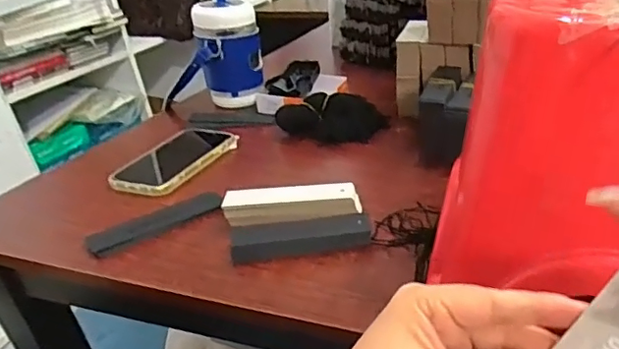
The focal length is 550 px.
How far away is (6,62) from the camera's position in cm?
157.6

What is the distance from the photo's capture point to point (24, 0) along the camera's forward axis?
1.60 m

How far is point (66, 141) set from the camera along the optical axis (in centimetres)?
179.0

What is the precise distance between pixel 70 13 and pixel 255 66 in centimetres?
104.4

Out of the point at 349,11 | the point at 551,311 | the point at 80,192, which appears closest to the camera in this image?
the point at 551,311

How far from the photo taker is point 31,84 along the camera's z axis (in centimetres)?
165.5

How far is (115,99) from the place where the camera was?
6.332 feet

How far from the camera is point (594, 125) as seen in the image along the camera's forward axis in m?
0.31

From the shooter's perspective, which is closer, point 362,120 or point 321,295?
point 321,295

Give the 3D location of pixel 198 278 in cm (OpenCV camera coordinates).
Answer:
(-9.5, 9.3, 50.3)

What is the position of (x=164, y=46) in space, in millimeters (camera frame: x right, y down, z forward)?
(-480, -433, 2051)

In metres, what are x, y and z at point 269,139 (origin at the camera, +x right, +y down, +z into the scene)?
(-0.052, -0.048, 0.804)

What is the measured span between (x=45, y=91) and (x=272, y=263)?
140.8 centimetres

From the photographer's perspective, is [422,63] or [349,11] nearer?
[422,63]

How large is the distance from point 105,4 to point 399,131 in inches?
51.88

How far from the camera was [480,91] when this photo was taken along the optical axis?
0.37 m

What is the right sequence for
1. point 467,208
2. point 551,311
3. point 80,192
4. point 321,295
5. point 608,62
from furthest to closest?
1. point 80,192
2. point 321,295
3. point 467,208
4. point 608,62
5. point 551,311

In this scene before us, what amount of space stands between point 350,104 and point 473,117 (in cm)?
40.0

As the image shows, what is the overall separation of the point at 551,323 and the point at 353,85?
0.89 meters

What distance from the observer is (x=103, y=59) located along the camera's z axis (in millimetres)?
1846

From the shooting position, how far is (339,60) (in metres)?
1.10

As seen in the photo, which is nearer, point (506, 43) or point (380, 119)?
point (506, 43)

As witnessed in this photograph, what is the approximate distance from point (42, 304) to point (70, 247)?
0.13 m
